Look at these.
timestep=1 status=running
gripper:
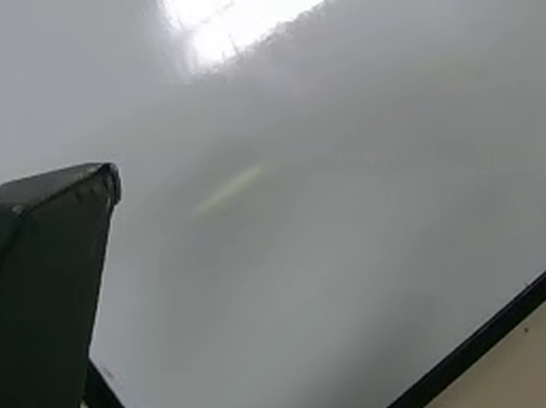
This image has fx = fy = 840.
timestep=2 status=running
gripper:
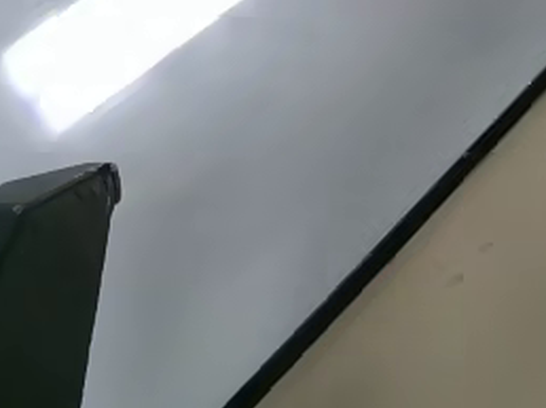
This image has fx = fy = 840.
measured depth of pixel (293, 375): 18 cm.
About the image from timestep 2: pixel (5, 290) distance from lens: 7 cm.
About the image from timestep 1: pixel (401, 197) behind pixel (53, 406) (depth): 8 cm.
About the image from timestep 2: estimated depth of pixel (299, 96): 19 cm.
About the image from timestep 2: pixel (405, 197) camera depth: 19 cm.
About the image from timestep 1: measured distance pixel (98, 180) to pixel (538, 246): 10 cm.
